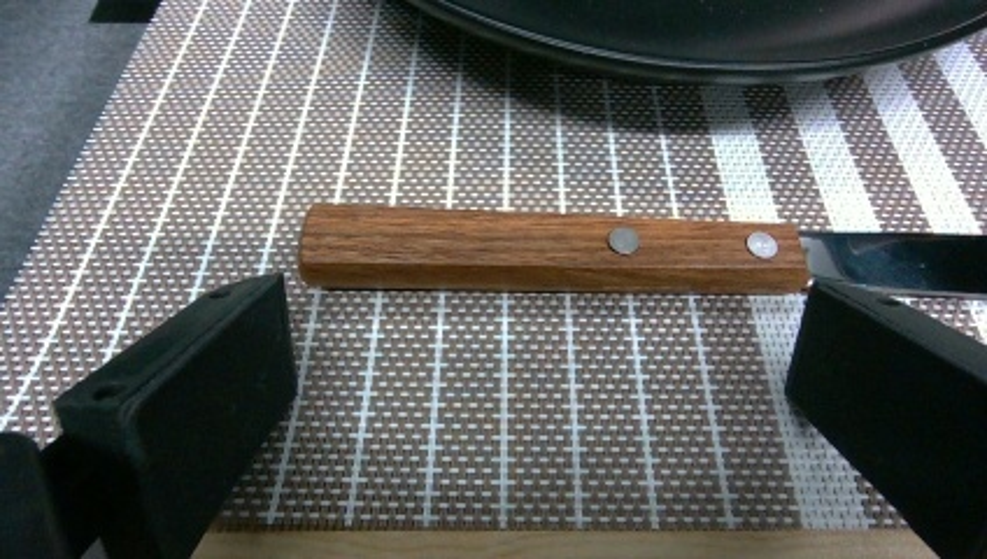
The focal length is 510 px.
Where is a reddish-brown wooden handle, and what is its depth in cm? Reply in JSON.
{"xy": [375, 248], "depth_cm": 9.4}
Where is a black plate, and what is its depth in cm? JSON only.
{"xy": [673, 40], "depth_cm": 11.6}
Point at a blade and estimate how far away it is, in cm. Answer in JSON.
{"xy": [899, 262], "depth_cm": 10.4}
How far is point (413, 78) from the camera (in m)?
0.131
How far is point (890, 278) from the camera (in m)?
0.102
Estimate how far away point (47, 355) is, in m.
0.096
